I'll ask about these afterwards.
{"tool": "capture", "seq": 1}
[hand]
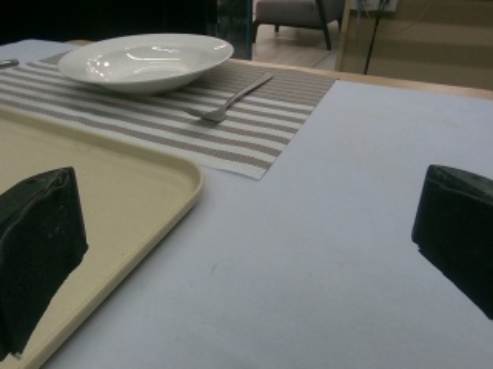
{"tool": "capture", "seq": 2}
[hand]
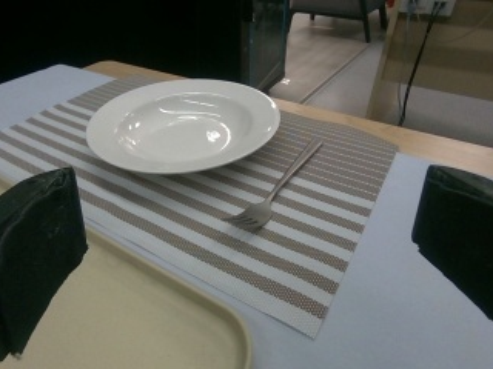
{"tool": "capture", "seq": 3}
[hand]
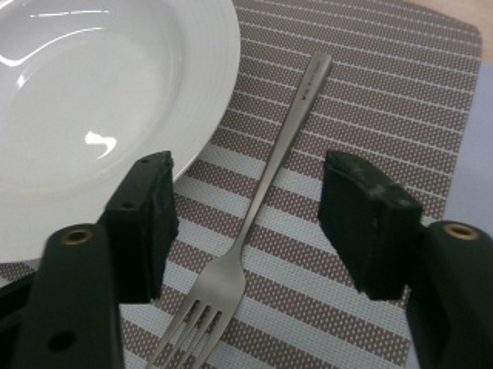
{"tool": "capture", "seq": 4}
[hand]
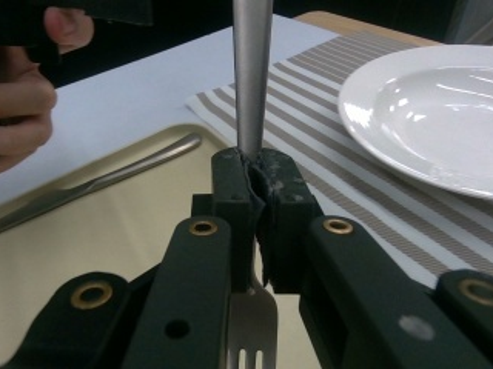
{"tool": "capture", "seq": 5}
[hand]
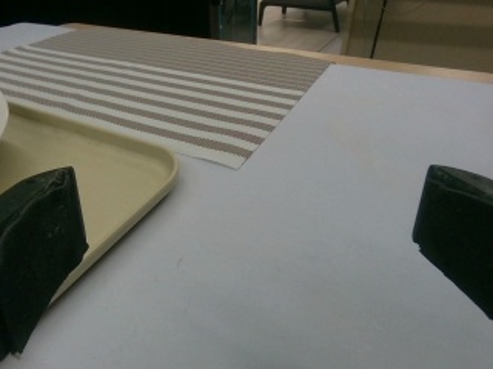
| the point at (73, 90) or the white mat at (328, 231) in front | the white mat at (328, 231) |
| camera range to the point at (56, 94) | 35.2 centimetres |
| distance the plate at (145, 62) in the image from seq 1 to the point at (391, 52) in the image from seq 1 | 124.0 centimetres |
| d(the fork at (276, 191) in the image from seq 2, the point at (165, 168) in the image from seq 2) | 10.6 centimetres |
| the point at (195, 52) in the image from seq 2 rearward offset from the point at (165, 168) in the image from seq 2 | 98.4 centimetres |
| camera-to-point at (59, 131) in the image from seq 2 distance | 41.6 centimetres |
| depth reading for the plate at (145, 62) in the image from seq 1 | 46.4 centimetres |
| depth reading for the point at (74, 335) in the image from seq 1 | 15.0 centimetres |
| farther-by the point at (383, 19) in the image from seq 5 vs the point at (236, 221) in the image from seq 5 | 114.0 centimetres |
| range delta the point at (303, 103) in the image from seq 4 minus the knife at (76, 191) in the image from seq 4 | 7.8 centimetres |
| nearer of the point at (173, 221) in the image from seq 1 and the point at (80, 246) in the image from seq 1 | the point at (80, 246) in the image from seq 1 |
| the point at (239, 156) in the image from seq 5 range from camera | 25.7 centimetres |
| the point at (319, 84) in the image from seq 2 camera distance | 228.1 centimetres |
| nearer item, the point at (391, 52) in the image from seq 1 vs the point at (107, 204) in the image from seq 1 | the point at (107, 204) in the image from seq 1 |
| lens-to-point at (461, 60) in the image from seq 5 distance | 132.6 centimetres |
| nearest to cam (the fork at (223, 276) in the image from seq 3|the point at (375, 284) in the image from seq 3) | the point at (375, 284) in the image from seq 3 |
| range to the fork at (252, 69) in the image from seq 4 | 9.5 centimetres |
